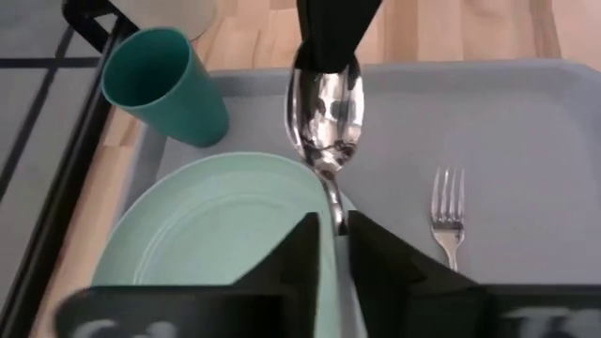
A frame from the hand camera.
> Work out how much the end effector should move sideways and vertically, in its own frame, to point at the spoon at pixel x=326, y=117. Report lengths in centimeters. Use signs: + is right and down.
(-0.2, -3.7)
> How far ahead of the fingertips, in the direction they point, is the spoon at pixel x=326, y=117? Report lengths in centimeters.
0.9
